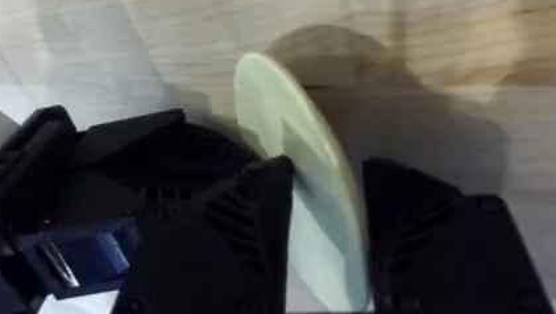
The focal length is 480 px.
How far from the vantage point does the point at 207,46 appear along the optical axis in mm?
241

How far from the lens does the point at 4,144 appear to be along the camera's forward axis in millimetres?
234

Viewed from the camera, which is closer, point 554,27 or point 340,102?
point 554,27

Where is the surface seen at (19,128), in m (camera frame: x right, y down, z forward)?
(-0.125, -0.014, 0.246)

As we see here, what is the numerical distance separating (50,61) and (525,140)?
30.0 cm

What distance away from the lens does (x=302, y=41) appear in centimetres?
20.5

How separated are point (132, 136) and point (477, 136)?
0.16m

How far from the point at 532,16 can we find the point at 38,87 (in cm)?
33.1

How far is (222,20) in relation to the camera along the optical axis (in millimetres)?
228

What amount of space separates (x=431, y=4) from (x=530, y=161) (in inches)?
2.63

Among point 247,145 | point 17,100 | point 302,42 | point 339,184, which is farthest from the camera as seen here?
point 17,100

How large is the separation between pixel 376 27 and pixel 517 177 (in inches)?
3.05

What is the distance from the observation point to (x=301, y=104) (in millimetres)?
181

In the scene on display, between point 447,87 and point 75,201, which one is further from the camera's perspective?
point 75,201

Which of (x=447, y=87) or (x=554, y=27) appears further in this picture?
(x=447, y=87)

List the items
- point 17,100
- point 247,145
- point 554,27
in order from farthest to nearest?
point 17,100 → point 247,145 → point 554,27

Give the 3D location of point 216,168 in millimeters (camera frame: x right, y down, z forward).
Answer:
(-28, 5, 224)

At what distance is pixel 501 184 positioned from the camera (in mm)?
178

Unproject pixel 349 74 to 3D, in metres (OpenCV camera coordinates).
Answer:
(0.030, -0.034, 0.197)

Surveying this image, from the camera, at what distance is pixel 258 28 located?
0.708 ft

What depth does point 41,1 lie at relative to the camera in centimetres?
31.2

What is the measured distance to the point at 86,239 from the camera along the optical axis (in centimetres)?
19.8

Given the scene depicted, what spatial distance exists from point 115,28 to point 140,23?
23mm
